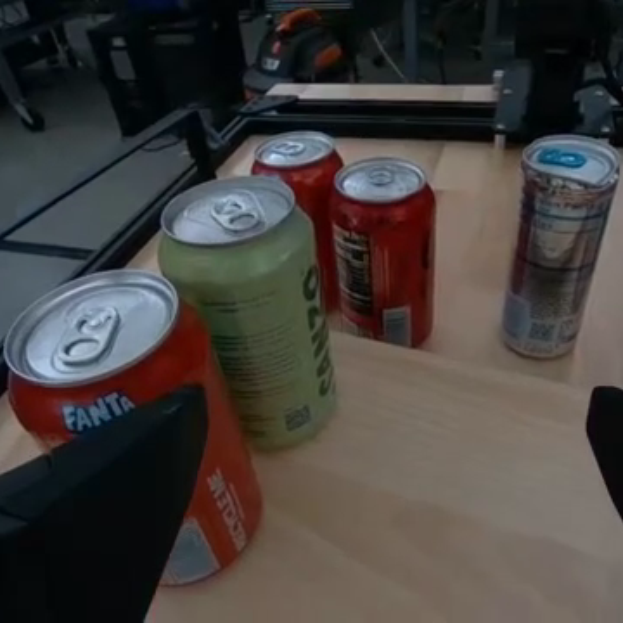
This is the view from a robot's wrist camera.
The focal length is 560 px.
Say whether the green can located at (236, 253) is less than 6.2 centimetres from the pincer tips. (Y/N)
N
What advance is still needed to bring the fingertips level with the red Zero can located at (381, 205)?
22 centimetres more.
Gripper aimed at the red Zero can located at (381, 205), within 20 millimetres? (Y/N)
Y
